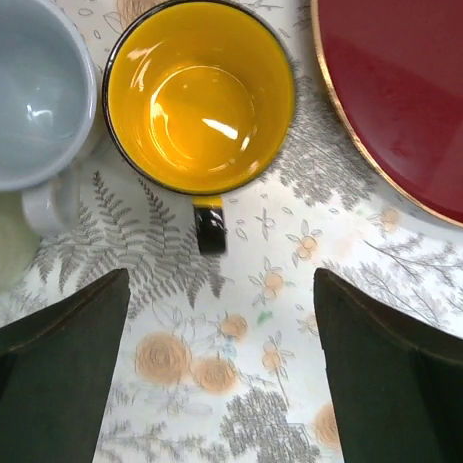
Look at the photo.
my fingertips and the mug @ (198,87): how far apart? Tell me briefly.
Approximately 6 inches.

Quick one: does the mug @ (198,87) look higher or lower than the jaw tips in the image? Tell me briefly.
In the image, the mug @ (198,87) appears higher than the jaw tips.

